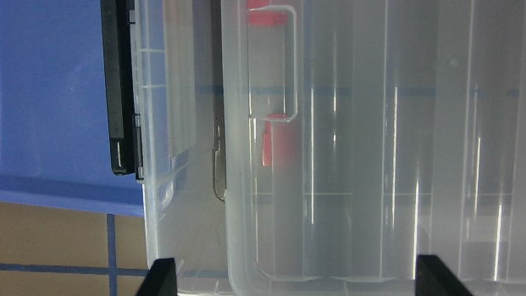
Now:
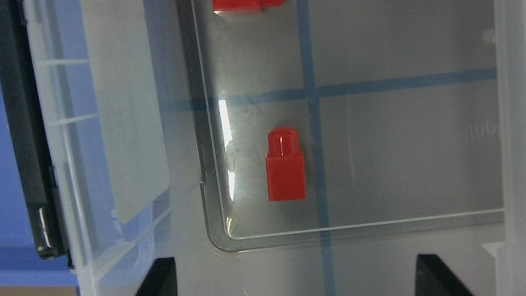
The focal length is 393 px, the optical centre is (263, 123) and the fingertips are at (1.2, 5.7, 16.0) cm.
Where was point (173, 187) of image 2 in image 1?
[195, 146]
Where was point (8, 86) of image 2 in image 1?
[110, 61]
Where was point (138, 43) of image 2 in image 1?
[188, 41]
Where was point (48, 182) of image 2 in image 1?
[129, 124]
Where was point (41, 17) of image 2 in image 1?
[142, 21]
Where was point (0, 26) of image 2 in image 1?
[108, 23]
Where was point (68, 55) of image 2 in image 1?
[154, 46]
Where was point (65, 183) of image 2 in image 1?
[144, 125]
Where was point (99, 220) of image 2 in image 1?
[159, 153]
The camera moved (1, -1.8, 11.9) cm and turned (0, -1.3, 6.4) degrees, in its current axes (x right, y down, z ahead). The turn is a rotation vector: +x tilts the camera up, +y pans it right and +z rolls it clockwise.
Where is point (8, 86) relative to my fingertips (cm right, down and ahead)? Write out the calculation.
In image 1: (110, 61)
Lens distortion: small
Without the rotation = (110, 61) rotated by (0, 1.3, -6.4) degrees = (114, 78)
Disparity in x = 114 - 8 = 106 px
Pixels from centre = 114 - 263 = -149 px
Depth = (focal length × move right - pixels from centre × move ahead) / disparity = (393 × 1 - (-149) × 11.9) / 106 = (393 - (-1773.1)) / 106 = 2166.1 / 106 = 20.4 cm
Right of the camera = (x - centre x) × depth / focal length = (8 - 263) × 20.4 / 393 = -13.2 cm
Down from the camera = (y - centre y) × depth / focal length = (86 - 123) × 20.4 / 393 = -1.9 cm
From the fingertips = (right, down, depth) - fingertips = (-13.2, -1.9, 20.4) - (1.2, 5.7, 16.0) = (-14.4, -7.6, 4.4) cm
Is that point where the fingertips would close? no
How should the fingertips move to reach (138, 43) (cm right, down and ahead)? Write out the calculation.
In image 1: (188, 41)
Lens distortion: small
Without the rotation = (188, 41) rotated by (0, 1.3, -6.4) degrees = (189, 50)
Disparity in x = 189 - 138 = 51 px
Pixels from centre = 189 - 263 = -74 px
Depth = (focal length × move right - pixels from centre × move ahead) / disparity = (393 × 1 - (-74) × 11.9) / 51 = (393 - (-880.6)) / 51 = 1273.6 / 51 = 25.0 cm
Right of the camera = (x - centre x) × depth / focal length = (138 - 263) × 25.0 / 393 = -8.0 cm
Down from the camera = (y - centre y) × depth / focal length = (43 - 123) × 25.0 / 393 = -5.1 cm
From the fingertips = (right, down, depth) - fingertips = (-8.0, -5.1, 25.0) - (1.2, 5.7, 16.0) = (-9.2, -10.8, 9.0) cm
Is that point where the fingertips would close? no
